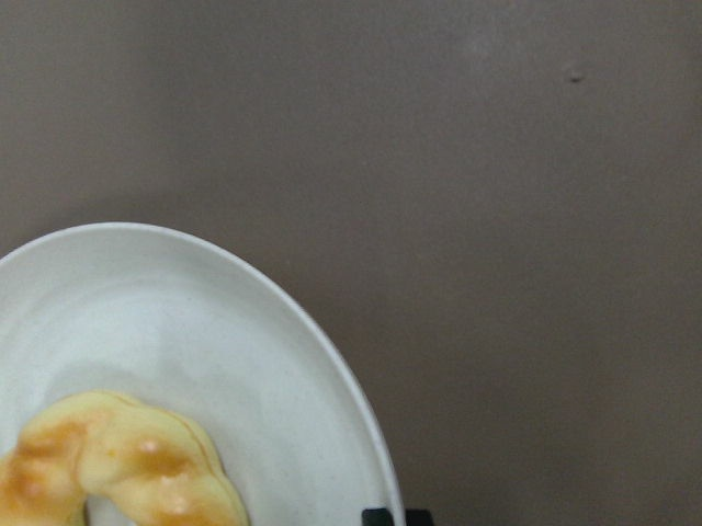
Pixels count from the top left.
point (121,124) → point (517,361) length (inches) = 6.4
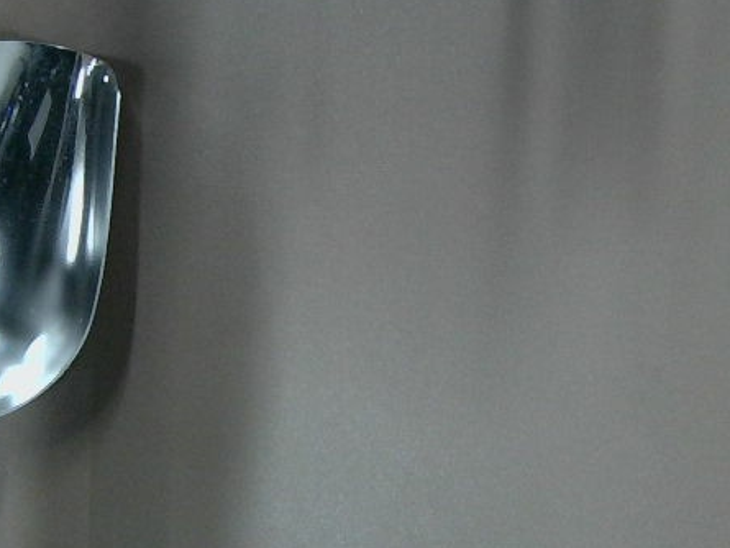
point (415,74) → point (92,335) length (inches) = 6.7
